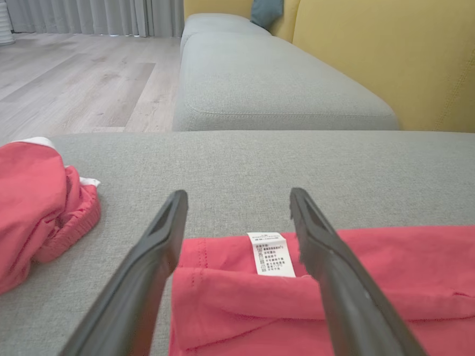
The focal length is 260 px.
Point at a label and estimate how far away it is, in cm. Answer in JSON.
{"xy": [271, 254], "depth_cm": 18.9}
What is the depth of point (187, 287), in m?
0.152
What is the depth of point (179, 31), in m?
3.311
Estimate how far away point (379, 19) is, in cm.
77.9
